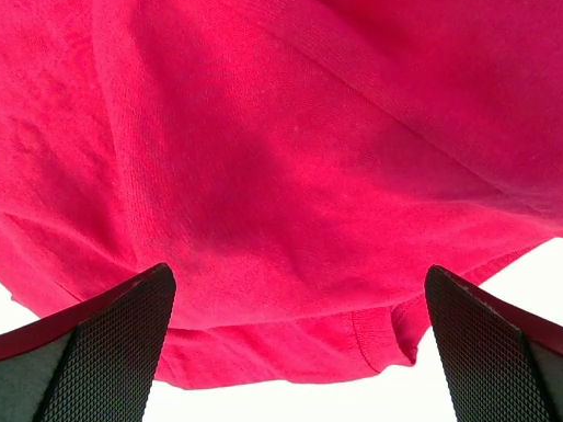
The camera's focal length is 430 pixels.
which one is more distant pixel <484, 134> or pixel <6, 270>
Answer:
I'd go with pixel <6, 270>.
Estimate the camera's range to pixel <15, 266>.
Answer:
It's about 22 centimetres away.
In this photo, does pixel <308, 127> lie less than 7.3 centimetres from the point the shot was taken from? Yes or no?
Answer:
no
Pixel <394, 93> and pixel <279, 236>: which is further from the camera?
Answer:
Pixel <279, 236> is farther.
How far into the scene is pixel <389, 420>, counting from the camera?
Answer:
It's roughly 28 centimetres from the lens.
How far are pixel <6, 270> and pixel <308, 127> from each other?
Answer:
It comes to 17 centimetres.
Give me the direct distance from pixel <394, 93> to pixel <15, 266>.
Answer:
They're about 20 centimetres apart.
